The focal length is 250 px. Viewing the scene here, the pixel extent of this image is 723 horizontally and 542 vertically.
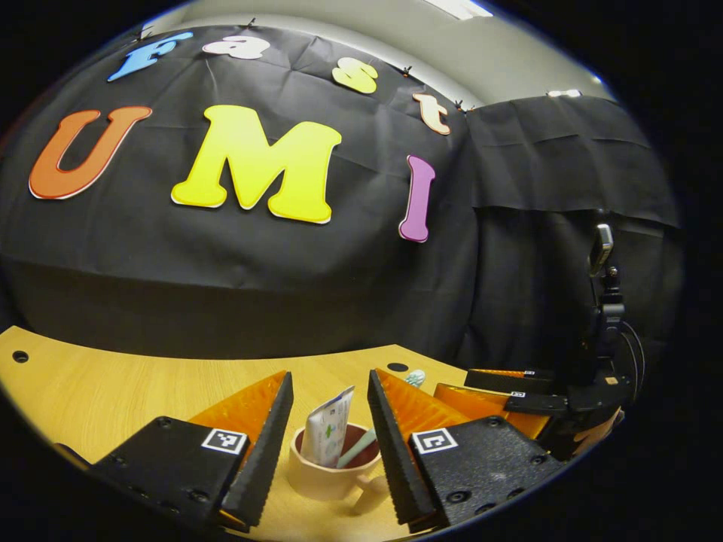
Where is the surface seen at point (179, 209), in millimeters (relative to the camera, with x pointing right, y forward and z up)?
(-326, 335, 133)

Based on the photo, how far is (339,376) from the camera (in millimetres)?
429

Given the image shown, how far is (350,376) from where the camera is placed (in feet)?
1.43

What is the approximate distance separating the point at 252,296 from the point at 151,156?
40.0 cm

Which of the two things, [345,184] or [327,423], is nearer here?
[327,423]

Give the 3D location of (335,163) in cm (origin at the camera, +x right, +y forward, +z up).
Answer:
(-5.8, 54.5, 30.4)

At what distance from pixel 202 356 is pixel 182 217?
309 mm

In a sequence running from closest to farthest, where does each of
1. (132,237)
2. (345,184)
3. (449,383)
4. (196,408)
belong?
(196,408)
(132,237)
(449,383)
(345,184)

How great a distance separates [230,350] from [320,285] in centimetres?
25.2

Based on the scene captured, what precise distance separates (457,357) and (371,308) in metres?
0.53

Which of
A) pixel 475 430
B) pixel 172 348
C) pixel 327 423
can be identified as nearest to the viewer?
pixel 475 430

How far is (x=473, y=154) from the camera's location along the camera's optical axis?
2.967 feet

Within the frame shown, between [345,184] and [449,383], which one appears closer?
[449,383]

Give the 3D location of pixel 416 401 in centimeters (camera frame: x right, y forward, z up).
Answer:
(2.8, 9.6, -6.9)

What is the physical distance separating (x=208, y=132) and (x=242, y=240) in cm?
29.1

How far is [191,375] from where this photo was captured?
300 mm

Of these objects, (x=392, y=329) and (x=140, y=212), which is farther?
(x=392, y=329)

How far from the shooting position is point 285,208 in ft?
1.55

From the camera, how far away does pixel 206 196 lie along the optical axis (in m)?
0.37

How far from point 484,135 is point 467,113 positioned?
8.86 inches

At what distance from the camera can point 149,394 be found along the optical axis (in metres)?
0.20

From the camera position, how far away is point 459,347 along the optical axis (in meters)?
0.88

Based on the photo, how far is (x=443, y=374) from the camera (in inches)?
18.96
